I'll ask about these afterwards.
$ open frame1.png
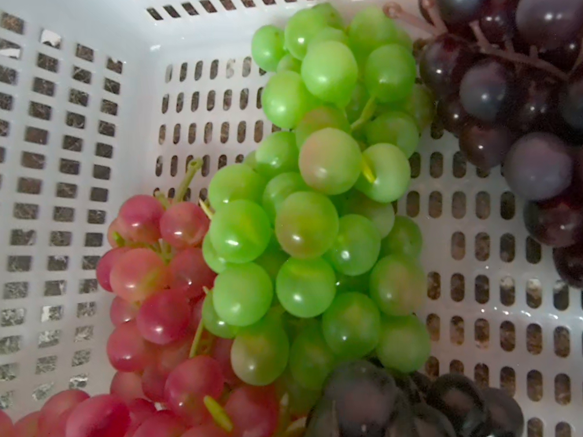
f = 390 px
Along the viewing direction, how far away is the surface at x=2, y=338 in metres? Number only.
0.187
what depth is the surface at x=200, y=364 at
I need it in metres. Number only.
0.140
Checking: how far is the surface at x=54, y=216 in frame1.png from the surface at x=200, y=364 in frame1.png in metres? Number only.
0.105
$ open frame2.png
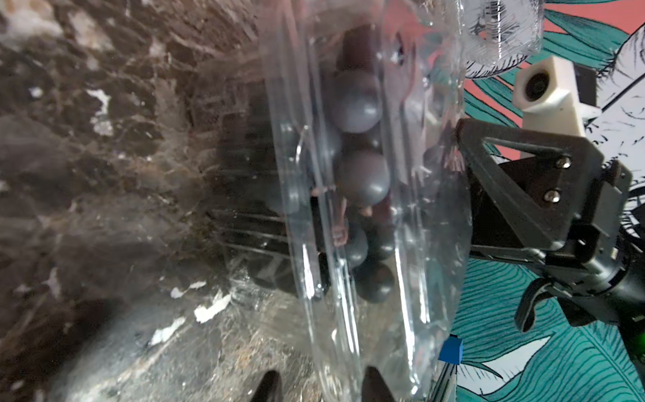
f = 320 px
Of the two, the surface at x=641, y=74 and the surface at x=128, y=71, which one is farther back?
surface at x=641, y=74
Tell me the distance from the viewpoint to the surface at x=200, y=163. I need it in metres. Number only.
0.121
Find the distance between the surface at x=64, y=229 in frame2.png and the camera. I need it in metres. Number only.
0.085
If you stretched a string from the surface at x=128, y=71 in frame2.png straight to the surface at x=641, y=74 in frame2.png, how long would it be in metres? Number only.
0.729
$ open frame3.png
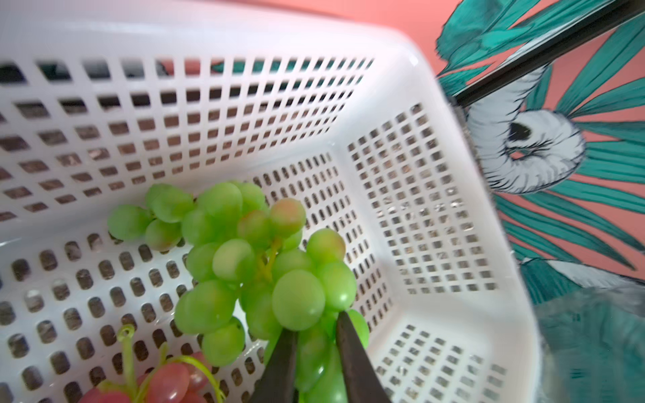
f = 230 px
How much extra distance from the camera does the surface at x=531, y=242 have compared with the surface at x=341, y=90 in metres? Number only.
0.312
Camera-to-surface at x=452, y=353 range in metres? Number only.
0.190
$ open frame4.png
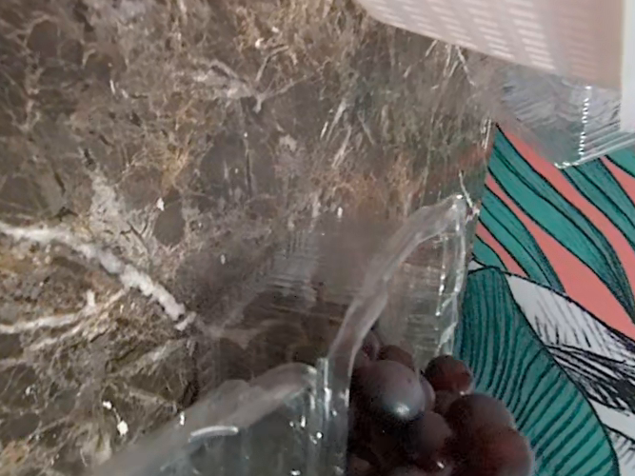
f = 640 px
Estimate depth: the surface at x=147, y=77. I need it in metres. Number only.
0.168
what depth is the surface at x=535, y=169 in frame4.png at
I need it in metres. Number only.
0.731
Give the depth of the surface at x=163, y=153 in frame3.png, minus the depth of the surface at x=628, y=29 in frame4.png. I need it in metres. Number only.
-0.039
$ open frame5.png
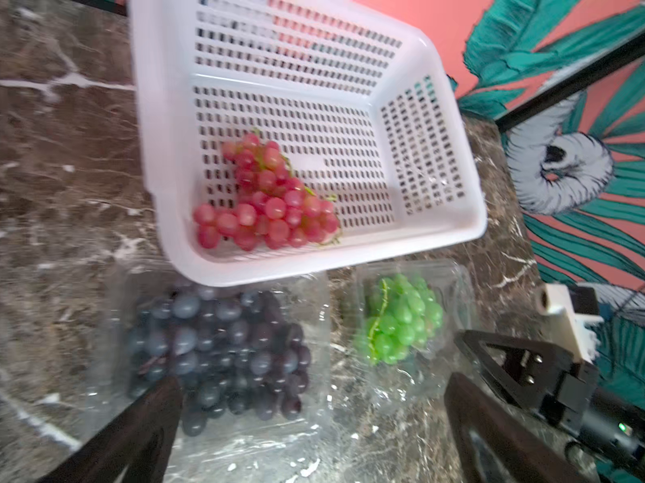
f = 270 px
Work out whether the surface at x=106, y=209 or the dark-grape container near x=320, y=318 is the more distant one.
dark-grape container near x=320, y=318
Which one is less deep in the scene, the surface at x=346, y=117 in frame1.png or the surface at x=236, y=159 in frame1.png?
surface at x=346, y=117 in frame1.png
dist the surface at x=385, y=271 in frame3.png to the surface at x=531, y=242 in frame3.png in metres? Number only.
0.472
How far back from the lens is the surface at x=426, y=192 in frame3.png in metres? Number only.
0.203
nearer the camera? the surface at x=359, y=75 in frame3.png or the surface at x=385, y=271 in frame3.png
surface at x=359, y=75 in frame3.png
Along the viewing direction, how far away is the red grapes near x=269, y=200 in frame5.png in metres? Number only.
0.241
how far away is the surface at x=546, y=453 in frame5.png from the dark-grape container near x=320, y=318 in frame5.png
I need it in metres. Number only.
0.260
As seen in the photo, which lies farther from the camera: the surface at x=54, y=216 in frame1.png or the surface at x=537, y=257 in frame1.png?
surface at x=54, y=216 in frame1.png
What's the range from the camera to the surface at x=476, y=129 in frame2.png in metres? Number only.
0.174
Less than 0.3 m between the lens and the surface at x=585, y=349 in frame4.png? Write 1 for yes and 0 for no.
0
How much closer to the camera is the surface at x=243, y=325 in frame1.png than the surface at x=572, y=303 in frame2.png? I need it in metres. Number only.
0.111
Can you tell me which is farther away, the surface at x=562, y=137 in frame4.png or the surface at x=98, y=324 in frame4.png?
surface at x=562, y=137 in frame4.png
